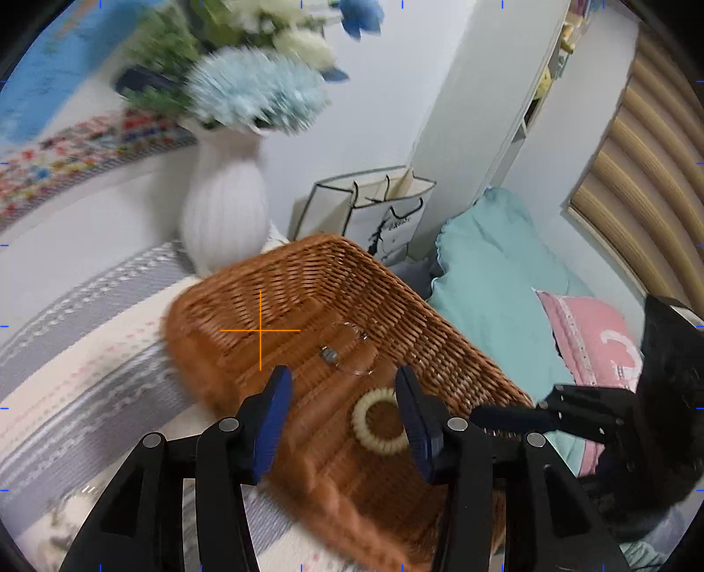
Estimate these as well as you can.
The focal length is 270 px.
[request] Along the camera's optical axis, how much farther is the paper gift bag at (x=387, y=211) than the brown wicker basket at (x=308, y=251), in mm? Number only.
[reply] 212
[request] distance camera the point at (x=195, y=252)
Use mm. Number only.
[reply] 225
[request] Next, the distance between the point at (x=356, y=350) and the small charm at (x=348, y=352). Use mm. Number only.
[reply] 9
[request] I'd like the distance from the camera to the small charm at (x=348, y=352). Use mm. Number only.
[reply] 243
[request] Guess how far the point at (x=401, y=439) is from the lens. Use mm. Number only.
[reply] 189
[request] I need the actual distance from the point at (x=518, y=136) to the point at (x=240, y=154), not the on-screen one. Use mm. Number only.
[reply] 1211
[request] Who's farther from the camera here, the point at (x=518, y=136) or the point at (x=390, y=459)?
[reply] point at (x=518, y=136)
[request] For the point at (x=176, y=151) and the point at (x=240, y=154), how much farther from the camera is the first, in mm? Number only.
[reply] 30
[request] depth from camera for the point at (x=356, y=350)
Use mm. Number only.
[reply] 248
